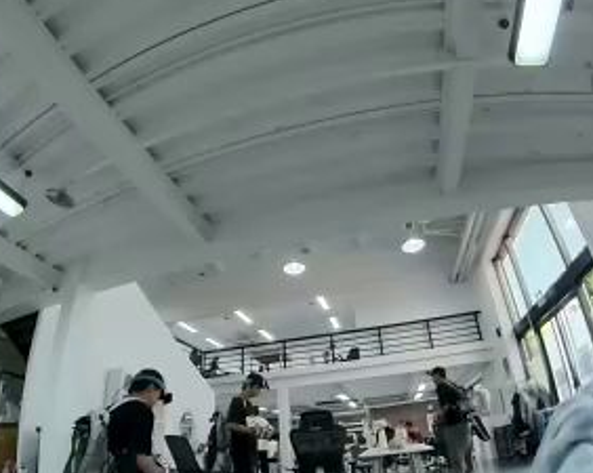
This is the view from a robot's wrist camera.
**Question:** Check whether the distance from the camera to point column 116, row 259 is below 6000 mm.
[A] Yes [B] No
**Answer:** A

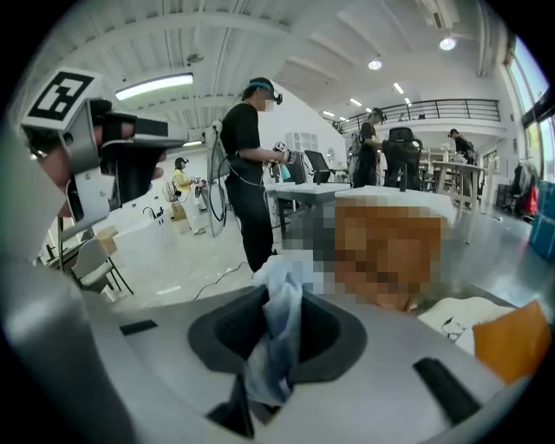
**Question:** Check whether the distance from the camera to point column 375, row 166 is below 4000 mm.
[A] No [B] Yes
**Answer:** B

